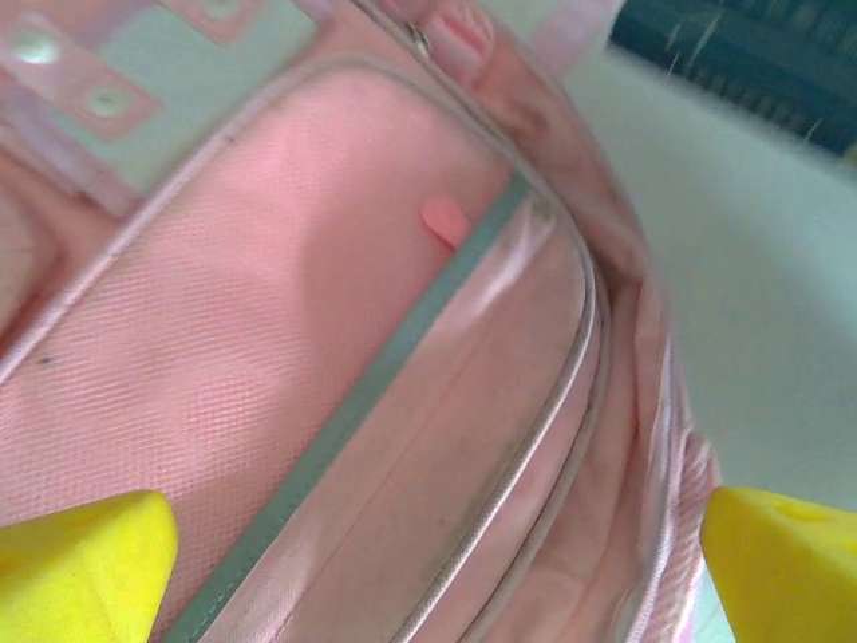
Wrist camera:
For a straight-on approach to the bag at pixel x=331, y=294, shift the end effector 3.6 cm to the left and 0.1 cm up.
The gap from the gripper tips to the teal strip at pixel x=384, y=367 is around 8.9 cm.
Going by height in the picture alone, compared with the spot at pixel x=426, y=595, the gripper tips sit higher.
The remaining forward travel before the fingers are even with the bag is 10.0 cm.
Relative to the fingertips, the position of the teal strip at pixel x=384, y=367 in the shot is higher.
